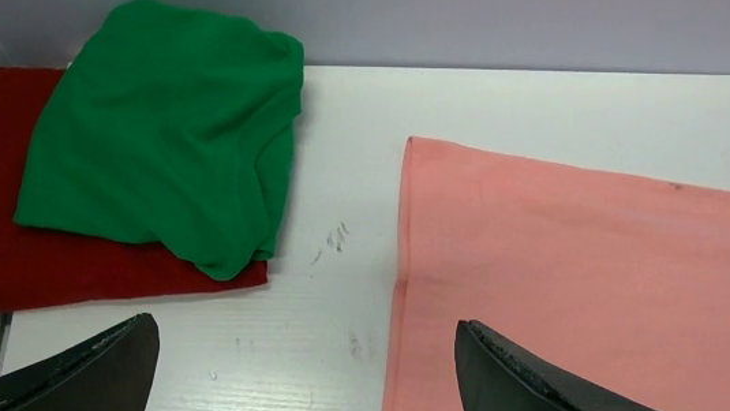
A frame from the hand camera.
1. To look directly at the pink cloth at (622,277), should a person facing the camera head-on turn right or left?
Left.
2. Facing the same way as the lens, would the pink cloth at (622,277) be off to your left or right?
Right.
